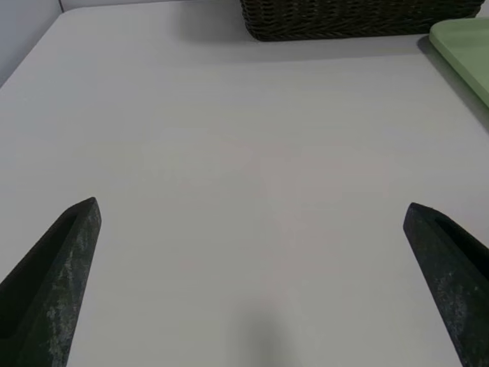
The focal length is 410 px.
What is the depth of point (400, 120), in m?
0.32
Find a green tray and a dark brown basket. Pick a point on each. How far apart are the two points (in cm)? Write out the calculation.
Green tray: at (484, 46), depth ≈ 39.3 cm
Dark brown basket: at (286, 17), depth ≈ 41.3 cm
Difference across the image ≈ 19.2 cm
Depth difference = 41.3 - 39.3 = 2.0 cm
Straight-line distance = sqrt(difference across the image^2 + depth difference^2) = sqrt(19.2^2 + 2.0^2) = 19.3 cm
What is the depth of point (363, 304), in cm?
20.4
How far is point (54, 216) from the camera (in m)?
0.27
